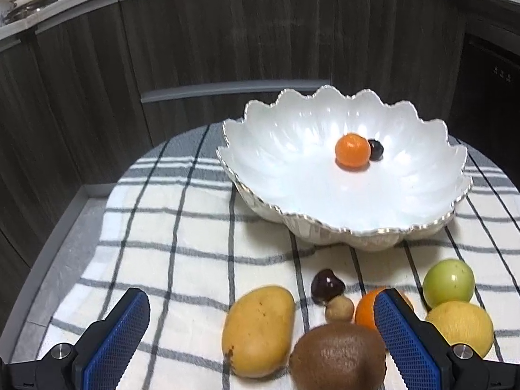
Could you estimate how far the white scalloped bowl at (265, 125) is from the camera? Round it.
15 inches
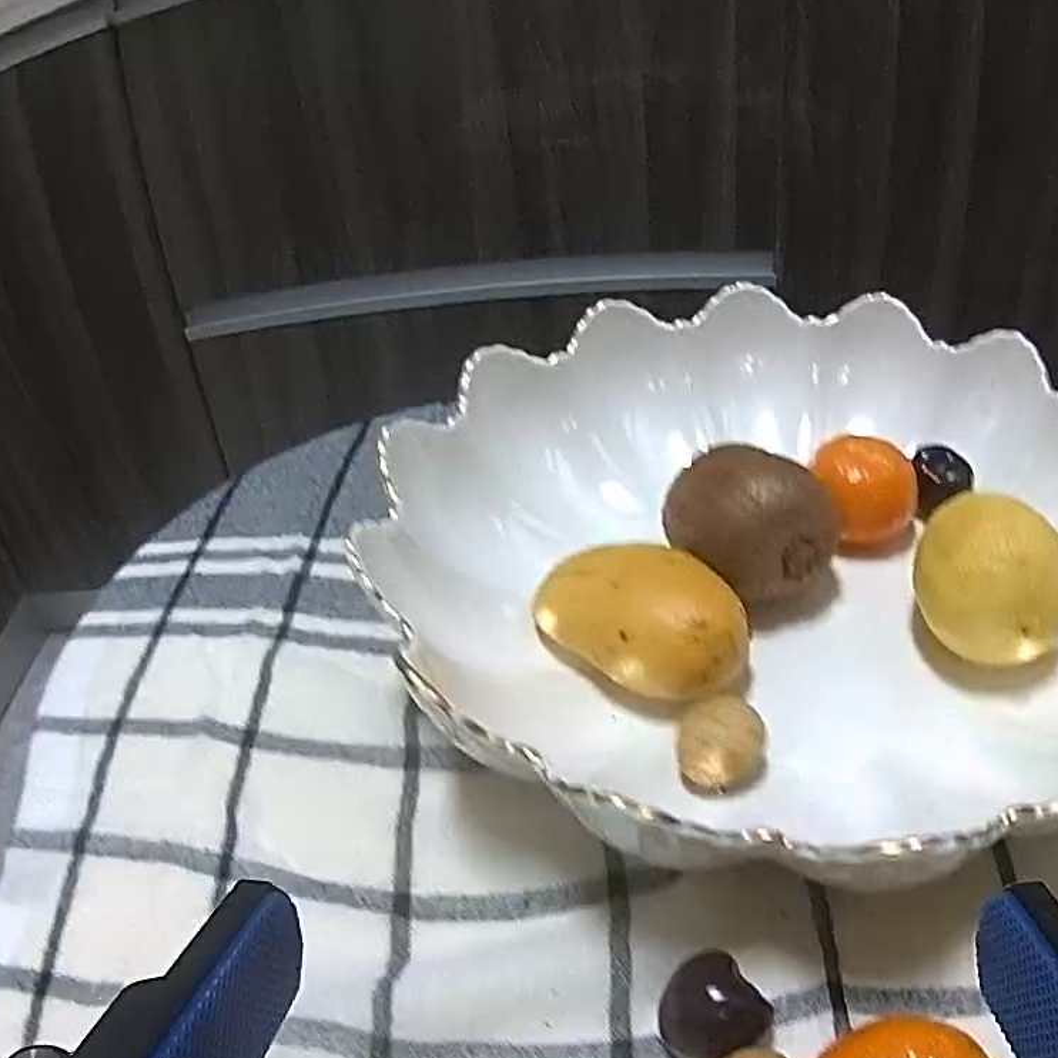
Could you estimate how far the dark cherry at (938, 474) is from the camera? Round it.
13 inches
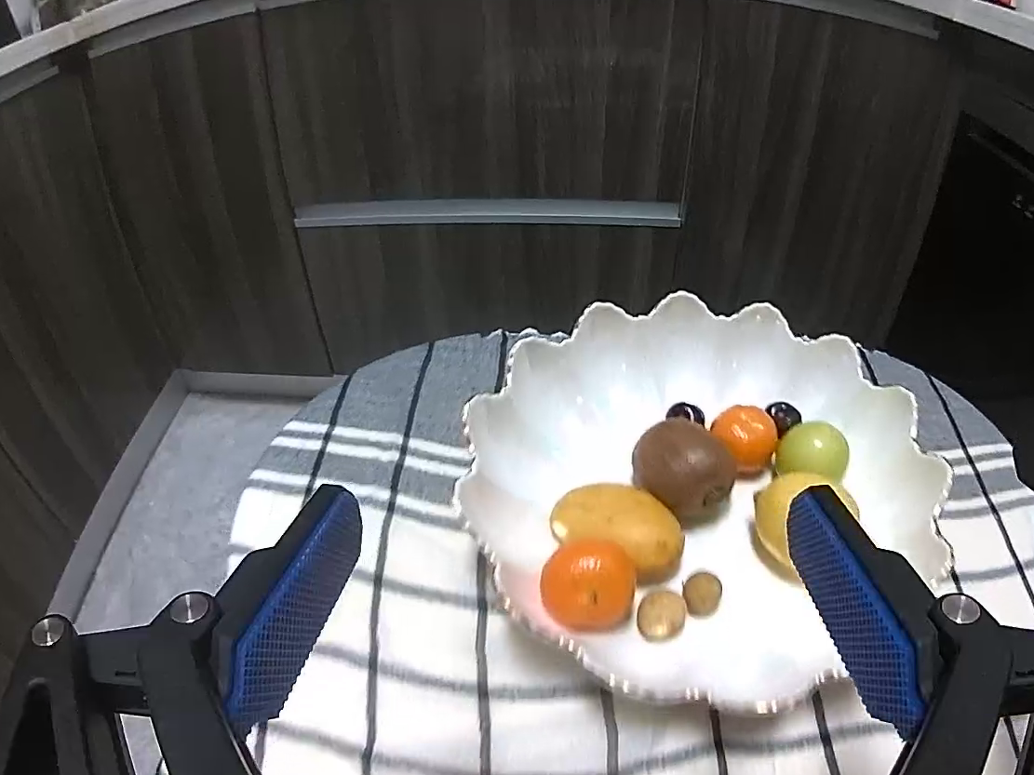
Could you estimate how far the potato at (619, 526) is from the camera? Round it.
11 inches
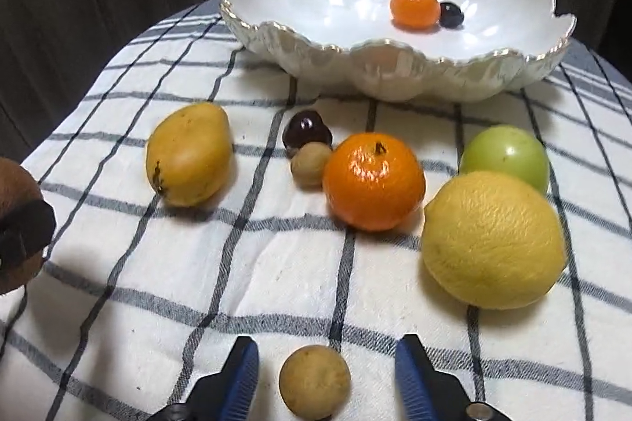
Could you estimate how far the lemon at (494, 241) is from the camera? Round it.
4 inches
